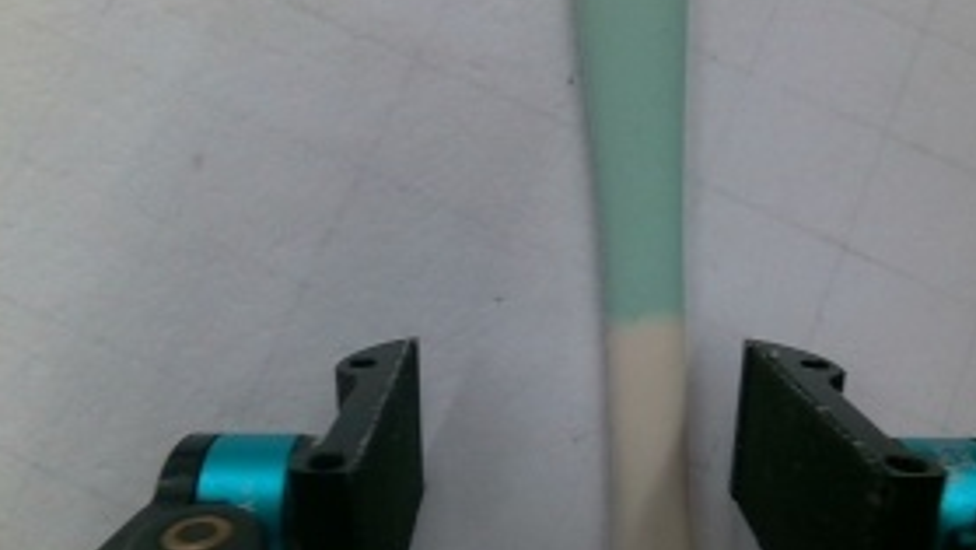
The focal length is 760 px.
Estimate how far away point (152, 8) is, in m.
0.118
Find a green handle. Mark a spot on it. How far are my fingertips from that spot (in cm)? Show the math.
Where the fingertips would meet: at (572, 414), depth ≈ 11.4 cm
Green handle: at (638, 134), depth ≈ 11.6 cm
Forward = object depth - fingertip depth = 11.6 - 11.4 = 0.2 cm
Right of the fingertips ≈ 1.1 cm
Down from the fingertips ≈ -4.3 cm
Total distance = sqrt(forward^2 + right^2 + down^2) = sqrt(0.2^2 + 1.1^2 + (-4.3)^2) = 4.4 cm
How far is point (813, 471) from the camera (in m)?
0.076
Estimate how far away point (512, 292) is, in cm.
11.4
